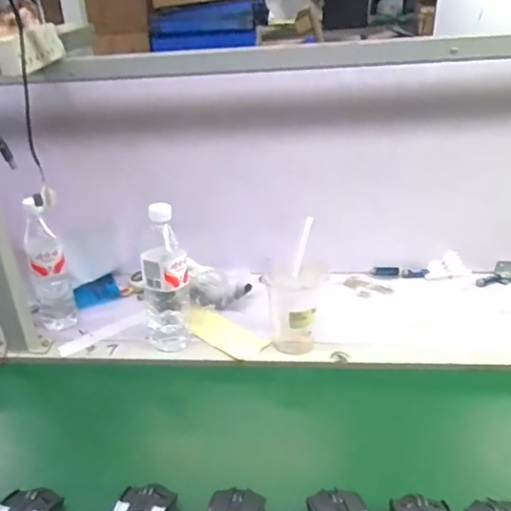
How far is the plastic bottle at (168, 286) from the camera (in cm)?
87.1
